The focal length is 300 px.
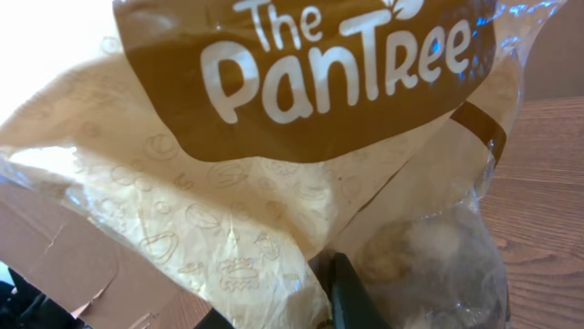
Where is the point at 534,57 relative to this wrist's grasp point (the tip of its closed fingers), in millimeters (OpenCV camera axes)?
(354, -192, 334)

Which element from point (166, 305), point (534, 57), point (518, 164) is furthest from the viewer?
point (166, 305)

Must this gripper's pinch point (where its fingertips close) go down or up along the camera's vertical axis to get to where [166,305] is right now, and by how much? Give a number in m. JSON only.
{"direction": "down", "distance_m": 0.243}

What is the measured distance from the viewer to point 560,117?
0.393m

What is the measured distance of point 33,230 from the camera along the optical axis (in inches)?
18.69

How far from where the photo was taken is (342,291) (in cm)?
6.8

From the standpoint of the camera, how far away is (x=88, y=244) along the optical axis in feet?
1.653

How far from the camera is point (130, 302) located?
1.808 ft

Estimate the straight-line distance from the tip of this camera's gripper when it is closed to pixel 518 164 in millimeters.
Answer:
401

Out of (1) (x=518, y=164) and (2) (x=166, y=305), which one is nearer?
(1) (x=518, y=164)

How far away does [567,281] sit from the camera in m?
0.248

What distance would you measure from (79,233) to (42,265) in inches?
2.97

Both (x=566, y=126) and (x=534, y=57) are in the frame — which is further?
(x=534, y=57)

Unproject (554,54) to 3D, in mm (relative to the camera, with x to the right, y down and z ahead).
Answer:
(362, -153, 407)

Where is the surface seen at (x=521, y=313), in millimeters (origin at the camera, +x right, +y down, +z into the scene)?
(194, 126, 248)

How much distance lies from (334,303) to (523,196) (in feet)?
1.209

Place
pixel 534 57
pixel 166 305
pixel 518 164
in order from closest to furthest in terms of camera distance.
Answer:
pixel 518 164, pixel 534 57, pixel 166 305

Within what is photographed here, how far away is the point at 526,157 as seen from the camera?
374mm

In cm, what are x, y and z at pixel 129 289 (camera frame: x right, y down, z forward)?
(-30.4, 23.0, 54.5)

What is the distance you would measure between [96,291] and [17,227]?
0.536 ft

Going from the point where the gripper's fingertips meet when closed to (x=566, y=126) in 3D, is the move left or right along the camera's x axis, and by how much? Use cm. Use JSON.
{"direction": "right", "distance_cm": 35.0}

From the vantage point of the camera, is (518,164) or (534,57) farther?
(534,57)

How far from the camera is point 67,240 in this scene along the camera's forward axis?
493mm

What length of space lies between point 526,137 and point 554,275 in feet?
0.713

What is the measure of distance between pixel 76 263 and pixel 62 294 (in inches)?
2.37

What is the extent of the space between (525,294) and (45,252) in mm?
655

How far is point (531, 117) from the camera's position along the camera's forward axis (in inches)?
16.73
